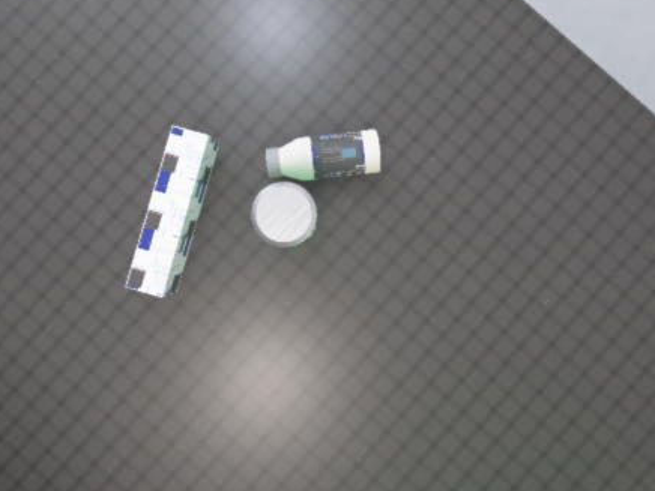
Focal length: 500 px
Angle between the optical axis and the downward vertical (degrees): 2 degrees
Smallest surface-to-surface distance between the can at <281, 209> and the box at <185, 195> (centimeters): 7.1 centimetres
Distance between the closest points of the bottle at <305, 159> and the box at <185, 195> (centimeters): 5.4 centimetres
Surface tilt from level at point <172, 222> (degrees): 0 degrees
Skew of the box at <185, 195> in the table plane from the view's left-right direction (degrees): 74 degrees
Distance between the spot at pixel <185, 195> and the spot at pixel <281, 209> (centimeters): 13.0 centimetres
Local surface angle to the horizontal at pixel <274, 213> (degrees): 0 degrees
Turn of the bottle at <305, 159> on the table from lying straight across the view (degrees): 7 degrees
